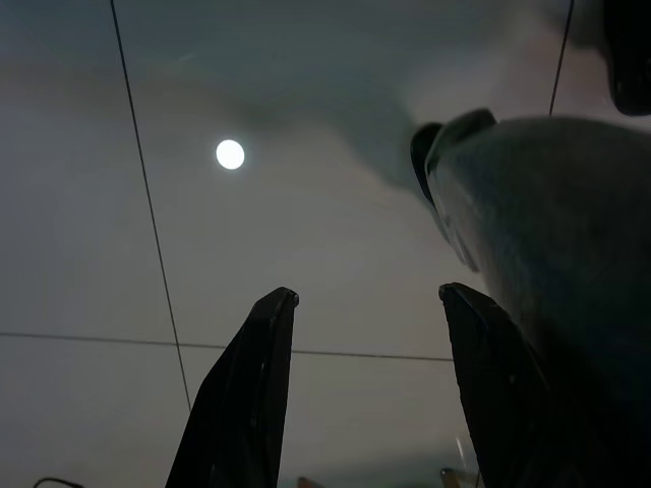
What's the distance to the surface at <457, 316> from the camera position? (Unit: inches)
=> The surface at <457, 316> sits about 3.8 in away.
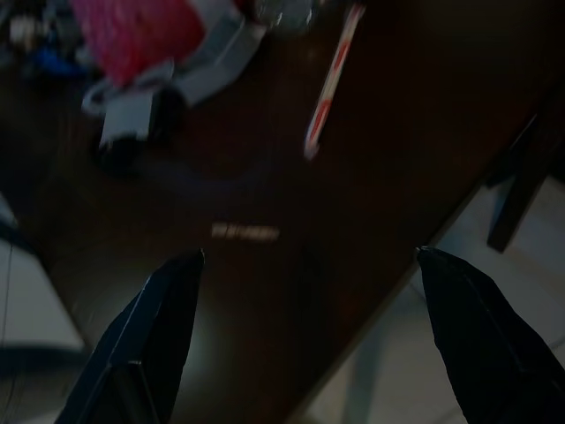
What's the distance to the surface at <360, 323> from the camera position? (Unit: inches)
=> The surface at <360, 323> sits about 7.6 in away.
